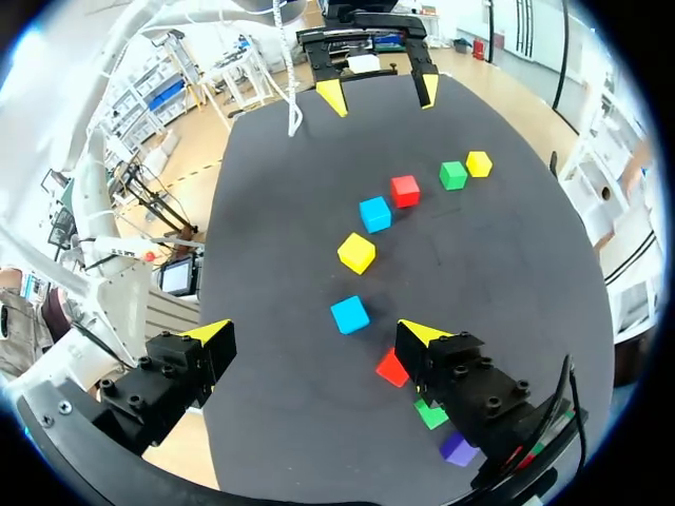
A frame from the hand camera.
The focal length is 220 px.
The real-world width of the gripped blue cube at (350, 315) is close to 0.031 meters.
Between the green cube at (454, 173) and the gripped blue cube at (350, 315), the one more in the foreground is the gripped blue cube.
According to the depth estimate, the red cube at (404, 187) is 0.268 meters from the camera.
